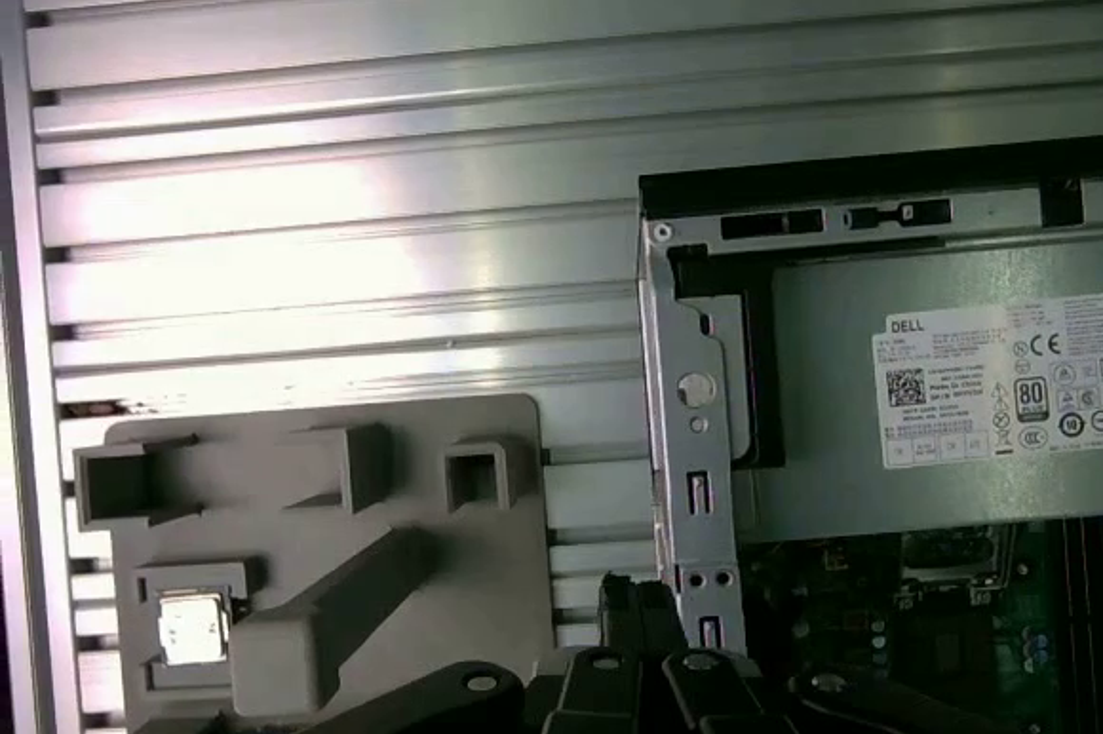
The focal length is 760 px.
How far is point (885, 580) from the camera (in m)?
0.345
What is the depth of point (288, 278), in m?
0.375
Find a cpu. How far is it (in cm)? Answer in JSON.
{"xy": [191, 628], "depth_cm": 35.9}
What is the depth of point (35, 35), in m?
0.378
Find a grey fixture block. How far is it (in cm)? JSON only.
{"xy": [495, 567], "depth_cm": 36.7}
